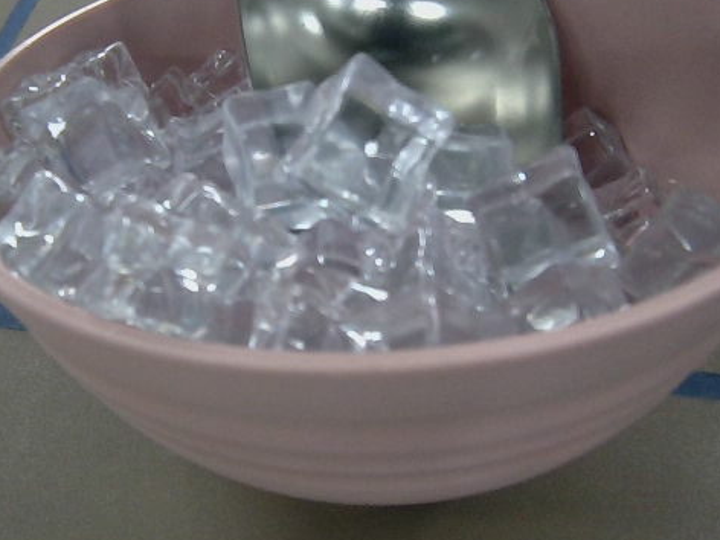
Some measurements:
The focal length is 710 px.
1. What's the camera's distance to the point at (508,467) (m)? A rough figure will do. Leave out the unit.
0.13
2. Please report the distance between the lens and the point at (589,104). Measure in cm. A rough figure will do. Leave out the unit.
23
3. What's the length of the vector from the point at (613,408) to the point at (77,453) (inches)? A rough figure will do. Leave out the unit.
7
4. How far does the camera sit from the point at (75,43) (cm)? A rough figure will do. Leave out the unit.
19
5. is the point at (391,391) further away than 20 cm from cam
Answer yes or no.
no
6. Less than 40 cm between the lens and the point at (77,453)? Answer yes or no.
yes
